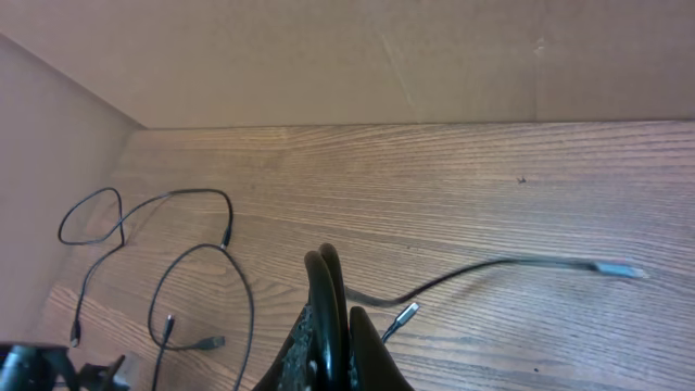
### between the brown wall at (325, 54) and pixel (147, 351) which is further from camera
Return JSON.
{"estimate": "pixel (147, 351)"}

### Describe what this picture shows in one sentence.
Several dark cables with connectors lie on a wood-grain surface beside plain brownish walls, with a black gripper reaching in from the bottom edge.

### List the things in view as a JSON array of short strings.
["black cables", "cable connectors", "wood-grain surface", "brown walls", "black gripper"]

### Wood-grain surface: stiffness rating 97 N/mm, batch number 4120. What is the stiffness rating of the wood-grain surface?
The wood-grain surface has a stiffness rating of 97 N/mm.

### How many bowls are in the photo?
None.

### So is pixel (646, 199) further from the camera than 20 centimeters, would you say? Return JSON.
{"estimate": true}

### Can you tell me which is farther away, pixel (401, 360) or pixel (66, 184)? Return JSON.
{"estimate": "pixel (66, 184)"}

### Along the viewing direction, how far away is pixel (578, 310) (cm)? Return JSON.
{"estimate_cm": 32.6}

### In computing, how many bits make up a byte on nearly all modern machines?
Eight bits.

